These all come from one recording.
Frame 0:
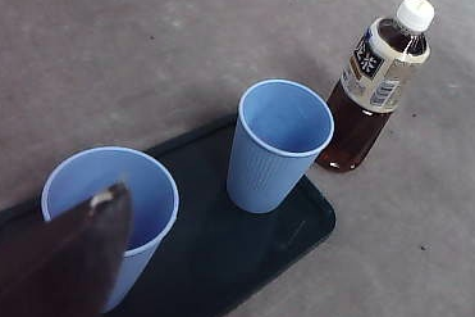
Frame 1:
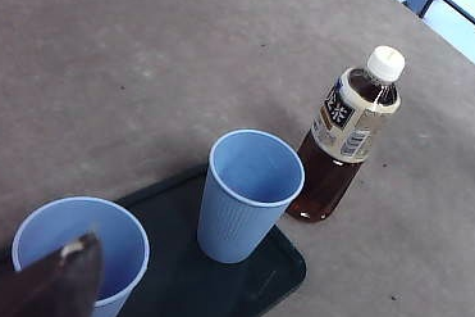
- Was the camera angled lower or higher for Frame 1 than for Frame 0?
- higher
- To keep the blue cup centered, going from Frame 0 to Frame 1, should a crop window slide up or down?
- down
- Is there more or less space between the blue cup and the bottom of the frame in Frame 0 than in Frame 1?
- more
